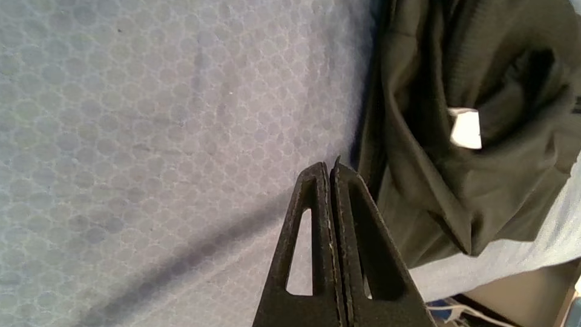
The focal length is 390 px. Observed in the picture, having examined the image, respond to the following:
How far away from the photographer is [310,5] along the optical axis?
0.189 meters

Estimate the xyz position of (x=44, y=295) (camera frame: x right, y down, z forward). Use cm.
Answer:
(-9.9, 5.3, 15.5)

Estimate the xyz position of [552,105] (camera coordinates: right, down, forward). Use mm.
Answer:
(170, -38, 256)

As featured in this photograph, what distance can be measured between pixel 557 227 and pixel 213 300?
53.7cm

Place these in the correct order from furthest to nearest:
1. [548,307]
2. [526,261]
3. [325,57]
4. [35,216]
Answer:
[548,307] → [526,261] → [325,57] → [35,216]

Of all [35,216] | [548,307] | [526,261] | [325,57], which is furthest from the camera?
[548,307]

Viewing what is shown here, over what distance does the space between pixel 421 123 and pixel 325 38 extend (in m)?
0.082

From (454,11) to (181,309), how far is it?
0.215m

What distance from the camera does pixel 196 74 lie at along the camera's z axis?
0.563ft

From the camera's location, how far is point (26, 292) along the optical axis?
0.493 feet

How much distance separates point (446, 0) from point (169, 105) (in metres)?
0.156

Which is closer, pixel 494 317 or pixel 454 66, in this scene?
pixel 454 66

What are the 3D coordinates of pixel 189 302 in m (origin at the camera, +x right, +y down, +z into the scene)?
(-0.053, 0.073, 0.202)

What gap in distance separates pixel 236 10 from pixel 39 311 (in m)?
0.148

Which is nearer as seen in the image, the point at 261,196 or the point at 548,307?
the point at 261,196

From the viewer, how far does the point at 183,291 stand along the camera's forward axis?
0.196 metres

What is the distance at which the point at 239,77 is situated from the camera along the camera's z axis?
18.4 cm

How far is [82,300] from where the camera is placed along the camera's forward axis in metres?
0.165

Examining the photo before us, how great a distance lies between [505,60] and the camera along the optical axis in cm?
25.0

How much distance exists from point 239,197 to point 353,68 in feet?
0.303

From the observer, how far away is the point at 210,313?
0.707 ft

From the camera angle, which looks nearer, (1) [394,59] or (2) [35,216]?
(2) [35,216]

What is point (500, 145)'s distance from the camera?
256mm
